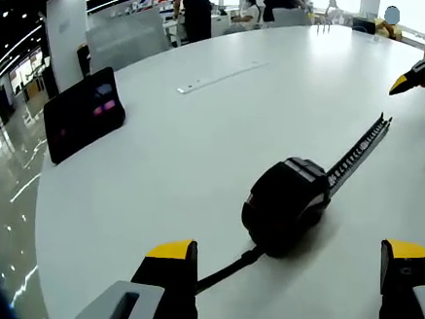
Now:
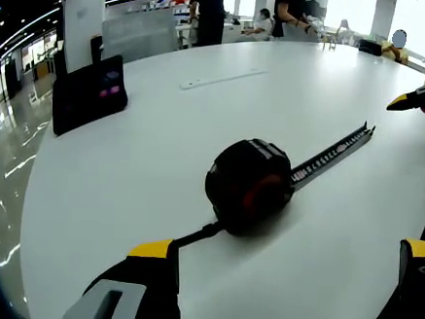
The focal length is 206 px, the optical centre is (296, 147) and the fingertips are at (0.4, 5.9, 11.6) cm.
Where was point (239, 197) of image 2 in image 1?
[281, 223]
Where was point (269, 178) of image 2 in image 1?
[313, 201]
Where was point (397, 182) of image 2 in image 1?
[422, 176]
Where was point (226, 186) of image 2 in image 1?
[266, 214]
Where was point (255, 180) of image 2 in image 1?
[299, 205]
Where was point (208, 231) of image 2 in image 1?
[248, 259]
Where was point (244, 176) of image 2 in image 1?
[286, 202]
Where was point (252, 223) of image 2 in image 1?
[293, 244]
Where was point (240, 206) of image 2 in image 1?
[282, 231]
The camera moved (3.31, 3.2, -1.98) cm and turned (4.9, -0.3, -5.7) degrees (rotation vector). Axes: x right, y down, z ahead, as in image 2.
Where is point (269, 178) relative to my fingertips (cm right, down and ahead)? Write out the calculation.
In image 1: (313, 201)
Lens distortion: small
With the camera's turn undone = (313, 201) rotated by (-4.9, 0.3, 5.7) degrees = (308, 222)
Shift in y = 222 - 178 = 44 px
Pixels from centre = 222 - 147 = 75 px
Depth = (focal length × move down - pixels from centre × move ahead) / shift = (206 × 3.2 - 75 × (-1.98)) / 44 = (659.2 - (-148.5)) / 44 = 807.7 / 44 = 18.4 cm
Right of the camera = (x - centre x) × depth / focal length = (269 - 296) × 18.4 / 206 = -2.4 cm
Down from the camera = (y - centre y) × depth / focal length = (178 - 147) × 18.4 / 206 = 2.8 cm
Offset = (right, down, depth) - fingertips = (-2.4, 2.8, 18.4) - (0.4, 5.9, 11.6) = (-2.8, -3.1, 6.8) cm
Between the fingers? no
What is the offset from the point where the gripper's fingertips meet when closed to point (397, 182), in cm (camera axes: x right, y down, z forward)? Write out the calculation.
In image 1: (422, 176)
Lens distortion: too large to triangulate
Depth by eye ≈ 30.5 cm
Right of the camera ≈ 16.5 cm
Down from the camera ≈ 5.8 cm
Offset = (right, down, depth) - fingertips = (16.5, 5.8, 30.5) - (0.4, 5.9, 11.6) = (16.1, -0.1, 18.9) cm
Between the fingers? no
